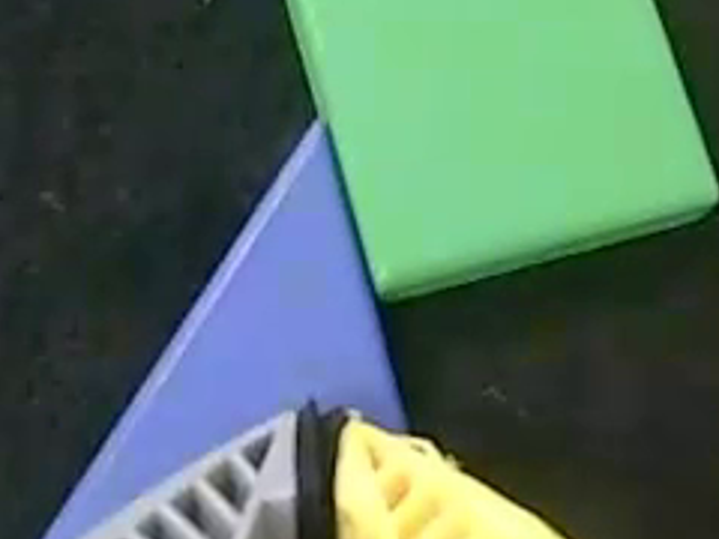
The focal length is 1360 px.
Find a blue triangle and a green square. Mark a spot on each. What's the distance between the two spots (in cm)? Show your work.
Blue triangle: at (280, 333), depth ≈ 12.6 cm
Green square: at (486, 58), depth ≈ 13.5 cm
Offset across the image ≈ 3.3 cm
Depth offset = 13.5 − 12.6 = 0.9 cm
Straight-line distance = √(offset across the image² + depth offset²) = √(3.3² + 0.9²) = 3.4 cm
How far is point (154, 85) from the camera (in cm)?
14.3
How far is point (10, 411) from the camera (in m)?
0.13
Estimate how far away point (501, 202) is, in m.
0.13
